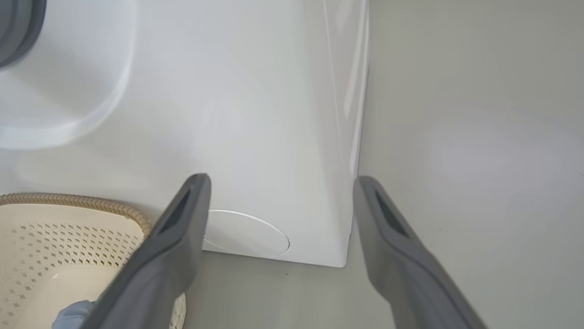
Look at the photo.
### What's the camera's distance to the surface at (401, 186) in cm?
around 47.6 cm

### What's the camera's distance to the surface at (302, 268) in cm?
around 42.9 cm

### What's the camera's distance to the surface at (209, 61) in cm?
around 19.9 cm

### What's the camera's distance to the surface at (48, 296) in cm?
around 47.7 cm

